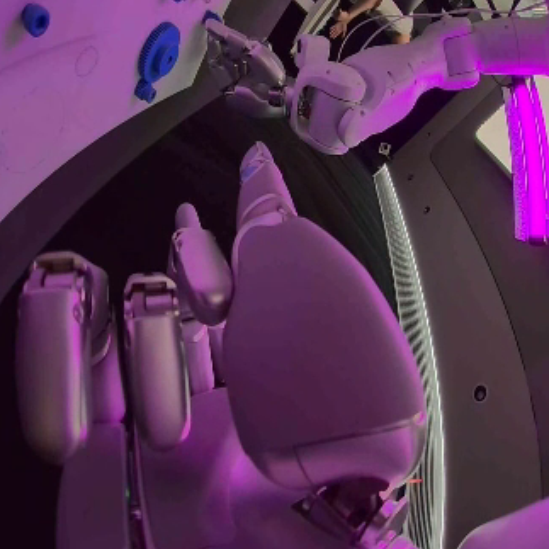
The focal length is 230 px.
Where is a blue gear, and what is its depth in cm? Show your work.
Pixel: (158, 55)
Opposite edges: (146, 81), (174, 26)
Size in the image = √((174 - 146)² + (81 - 26)²) = 62 px
Physical size ≈ 5.9 cm
Distance from the camera = focal length × physical size / size in the image = 230 × 5.9 / 62 = 21.9 cm
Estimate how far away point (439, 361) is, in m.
1.08
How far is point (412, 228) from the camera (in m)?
1.76
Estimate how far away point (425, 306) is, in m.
1.34
